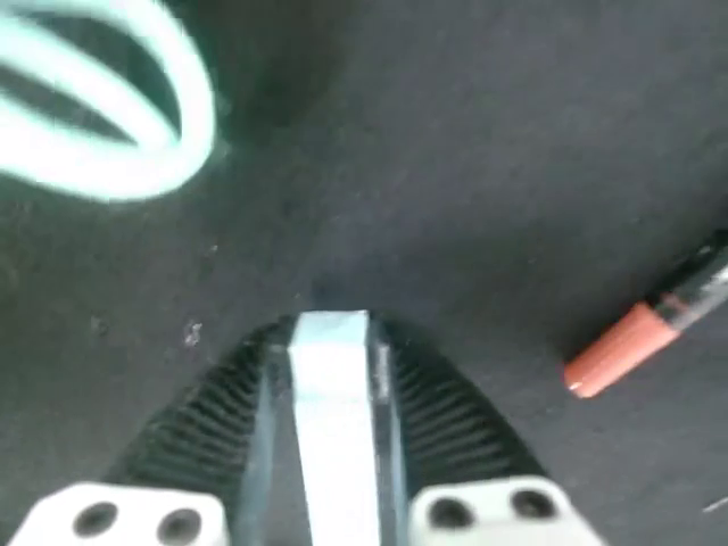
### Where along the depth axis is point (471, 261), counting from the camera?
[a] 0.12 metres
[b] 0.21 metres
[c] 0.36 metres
[a]

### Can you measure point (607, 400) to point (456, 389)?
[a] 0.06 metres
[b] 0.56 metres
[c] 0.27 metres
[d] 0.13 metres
[a]

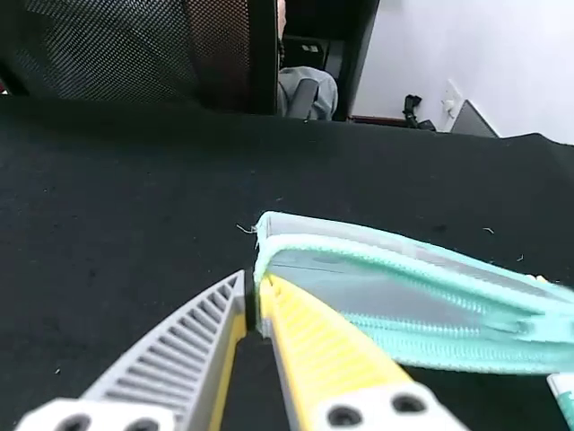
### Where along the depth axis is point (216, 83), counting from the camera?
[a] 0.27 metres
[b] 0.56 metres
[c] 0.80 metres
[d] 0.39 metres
[b]

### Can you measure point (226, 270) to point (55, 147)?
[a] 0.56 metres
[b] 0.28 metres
[b]

